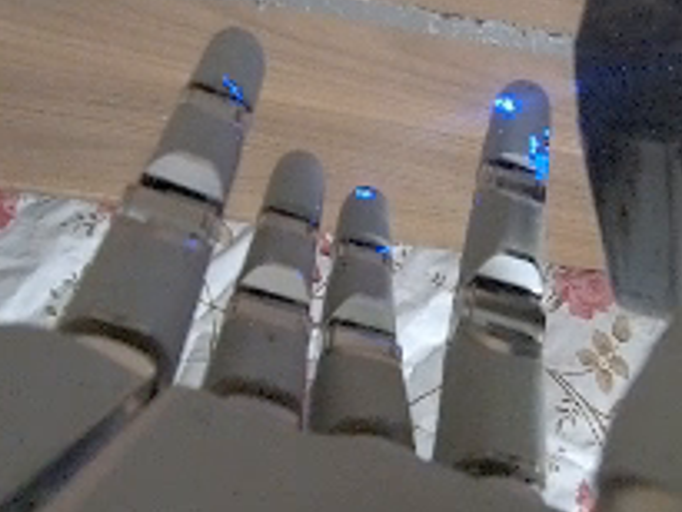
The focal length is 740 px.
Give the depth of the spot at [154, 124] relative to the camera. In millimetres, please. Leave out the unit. 507
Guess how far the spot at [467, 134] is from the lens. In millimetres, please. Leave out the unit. 475
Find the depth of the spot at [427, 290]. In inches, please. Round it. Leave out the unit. 24
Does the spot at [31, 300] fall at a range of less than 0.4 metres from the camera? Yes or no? no
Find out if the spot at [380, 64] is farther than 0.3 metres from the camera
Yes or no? yes
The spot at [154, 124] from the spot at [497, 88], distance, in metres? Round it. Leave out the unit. 0.22
